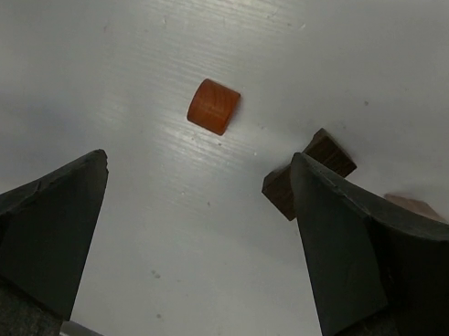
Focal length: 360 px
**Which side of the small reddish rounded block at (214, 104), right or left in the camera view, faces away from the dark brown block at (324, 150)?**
Left

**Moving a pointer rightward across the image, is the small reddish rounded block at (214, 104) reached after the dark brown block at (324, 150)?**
No

